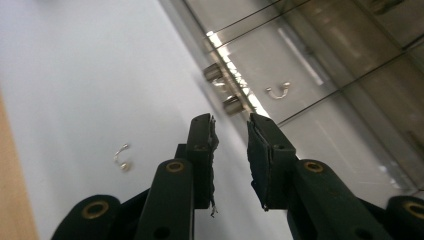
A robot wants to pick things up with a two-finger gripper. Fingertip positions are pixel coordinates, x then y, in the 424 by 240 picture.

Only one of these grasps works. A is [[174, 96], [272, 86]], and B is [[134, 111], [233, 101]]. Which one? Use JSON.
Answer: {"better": "A", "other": "finger_hits_object"}

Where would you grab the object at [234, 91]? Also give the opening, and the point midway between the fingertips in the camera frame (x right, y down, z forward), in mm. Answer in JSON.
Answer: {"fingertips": [[200, 108], [252, 80]], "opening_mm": 40, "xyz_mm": [10, -17, 145]}

